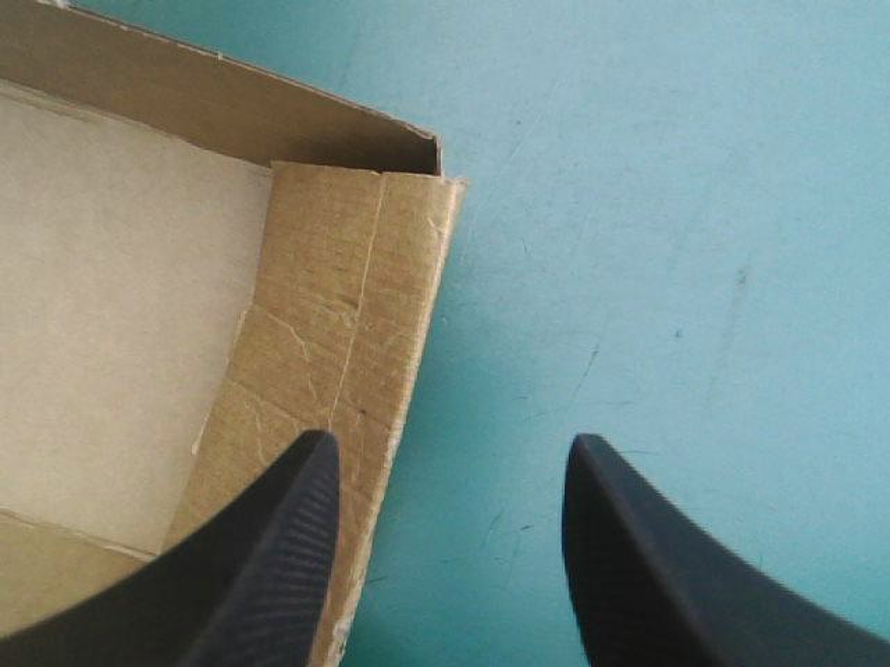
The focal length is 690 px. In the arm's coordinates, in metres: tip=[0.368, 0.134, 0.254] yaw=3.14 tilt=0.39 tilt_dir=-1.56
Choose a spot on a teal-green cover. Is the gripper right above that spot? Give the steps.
Teal-green cover: at (668, 209)
Where the gripper would land: (447, 387)
Error right in the picture ≈ 0.095 m
Error up in the picture ≈ 0.079 m
Picture right, in the arm's axes = (cos(yaw), sin(yaw)) = (cos(3.14), sin(3.14)) = (-1.000, 0.002)
Picture up, in the arm's axes = (-sin(yaw), cos(yaw)) = (-0.002, -1.000)
Move = error right * picture right + error up * picture up = 0.095 * (-1.000, 0.002) + 0.079 * (-0.002, -1.000) = (-0.095, -0.079) m
Target = tip + move = (0.368, 0.134) + (-0.095, -0.079) = (0.273, 0.055) m
Length of the move = sqrt((-0.095)^2 + (-0.079)^2) = 0.124 m
Lined up (within 0.02 m)? 0.124 >= 0.02, so no
